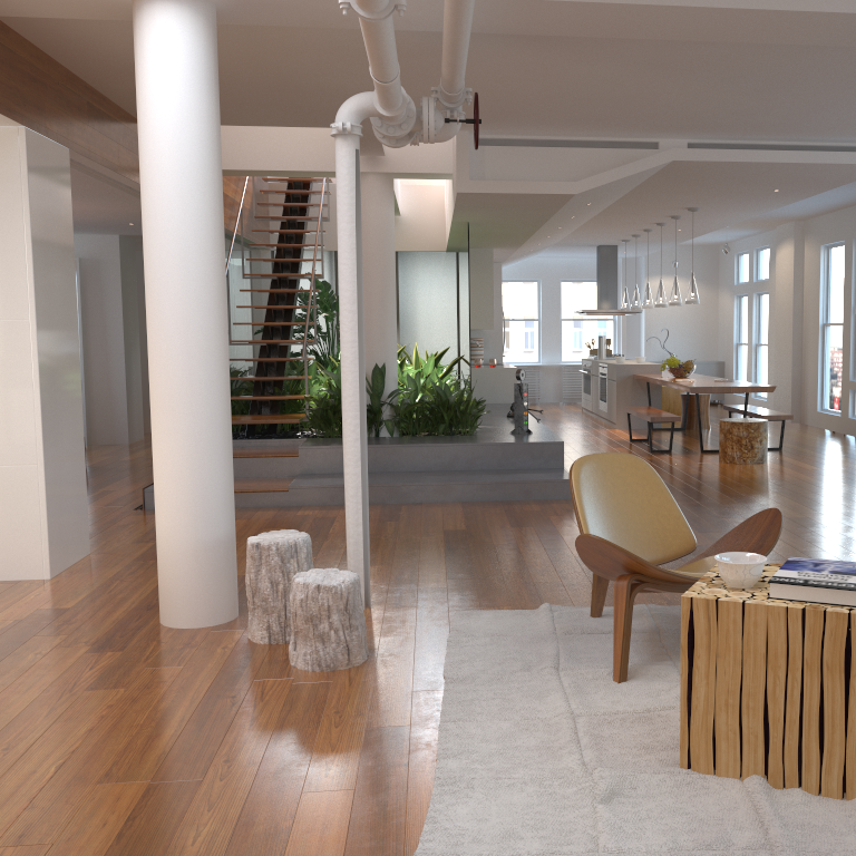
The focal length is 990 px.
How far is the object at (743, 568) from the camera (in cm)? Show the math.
Endpoints: (715, 559), (766, 559)
True size ~ 15.0 cm
Size in pixels = 766 - 715 = 51 px
Distance = focal length * true size / size in pixels = 990 * 15.0 / 51 = 291.2 cm
